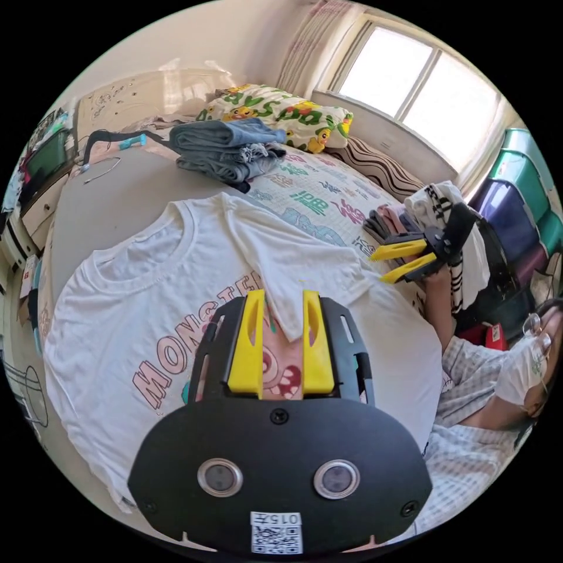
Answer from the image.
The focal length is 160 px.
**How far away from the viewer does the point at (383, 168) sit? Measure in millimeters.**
1074 mm

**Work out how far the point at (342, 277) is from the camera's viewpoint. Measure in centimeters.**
34.3 cm

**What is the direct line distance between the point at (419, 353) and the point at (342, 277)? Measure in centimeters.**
28.0 cm

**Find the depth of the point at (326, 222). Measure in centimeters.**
47.4 cm

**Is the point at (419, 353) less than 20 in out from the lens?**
Yes

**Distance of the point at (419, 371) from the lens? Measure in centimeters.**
27.5 cm

